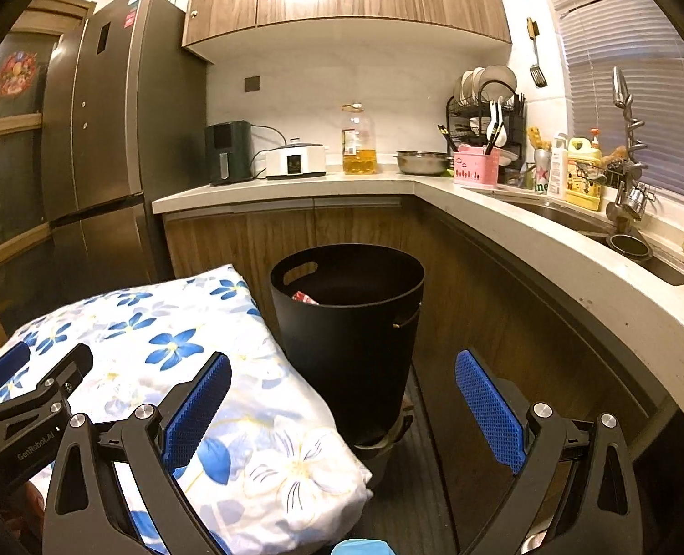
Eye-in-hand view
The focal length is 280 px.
Operator: How far off is the round black plastic bin near (x=347, y=315) from whoever took this picture (mm)?
Robot: 301
Operator: Judging by depth only, is pixel (x=461, y=90) nearer to the viewer than pixel (x=523, y=384)?
Robot: No.
Operator: What depth does the camera see pixel (x=172, y=128) at (mm)?
Robot: 933
Operator: what's the real distance the round black plastic bin near (x=347, y=315) to pixel (x=189, y=82)
Give it in mm.
Robot: 1419
Operator: In this picture, how far from the camera is pixel (x=189, y=82) (mm)?
Robot: 958
Operator: Depth to pixel (x=107, y=304), please. Give it in mm.
Robot: 443
